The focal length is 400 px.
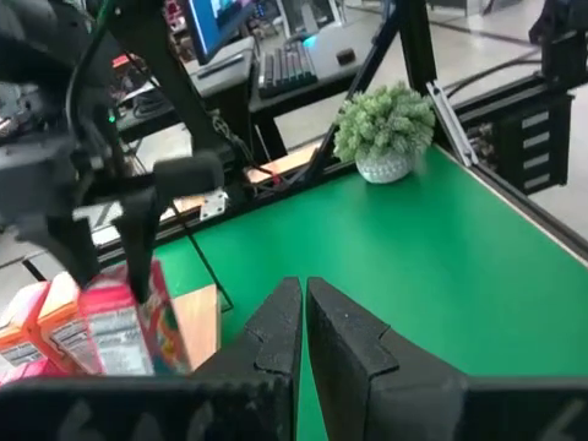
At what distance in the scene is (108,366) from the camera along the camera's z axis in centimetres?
27.7

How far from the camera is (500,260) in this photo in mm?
461

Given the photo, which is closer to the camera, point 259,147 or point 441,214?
point 441,214

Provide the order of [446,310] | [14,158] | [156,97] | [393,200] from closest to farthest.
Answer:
[14,158] → [446,310] → [393,200] → [156,97]

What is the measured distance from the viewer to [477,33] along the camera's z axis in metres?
3.815

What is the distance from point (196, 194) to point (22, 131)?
0.380 feet

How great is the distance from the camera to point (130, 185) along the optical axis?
0.273 meters

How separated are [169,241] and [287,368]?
0.725m

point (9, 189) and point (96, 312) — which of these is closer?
point (9, 189)

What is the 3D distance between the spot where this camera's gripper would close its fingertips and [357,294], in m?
0.391

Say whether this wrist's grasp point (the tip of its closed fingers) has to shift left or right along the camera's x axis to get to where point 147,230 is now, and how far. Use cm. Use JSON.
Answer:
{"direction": "left", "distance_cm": 10.9}

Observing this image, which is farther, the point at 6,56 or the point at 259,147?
the point at 259,147

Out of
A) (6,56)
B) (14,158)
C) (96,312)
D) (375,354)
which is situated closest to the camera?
(375,354)

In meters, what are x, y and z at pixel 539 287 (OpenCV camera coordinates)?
(0.249, 0.068, 0.418)

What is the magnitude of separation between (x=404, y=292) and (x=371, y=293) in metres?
0.038

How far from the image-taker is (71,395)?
0.034 metres

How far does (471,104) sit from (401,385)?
80.8cm

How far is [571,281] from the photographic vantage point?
41.2 cm

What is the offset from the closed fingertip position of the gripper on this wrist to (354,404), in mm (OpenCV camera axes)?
(7, 10, -45)

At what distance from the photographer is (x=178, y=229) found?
2.453 ft

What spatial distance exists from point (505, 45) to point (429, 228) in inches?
137.46

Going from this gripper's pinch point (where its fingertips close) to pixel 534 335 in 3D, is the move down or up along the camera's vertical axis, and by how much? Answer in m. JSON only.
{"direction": "down", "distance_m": 0.086}

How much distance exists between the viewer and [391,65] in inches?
26.78

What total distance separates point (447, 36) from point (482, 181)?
4.066m

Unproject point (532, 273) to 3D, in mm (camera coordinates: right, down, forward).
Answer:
(250, 56, 433)

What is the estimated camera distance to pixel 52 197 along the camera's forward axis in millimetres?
218

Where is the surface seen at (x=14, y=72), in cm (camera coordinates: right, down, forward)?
(-15.0, -7.9, 20.1)
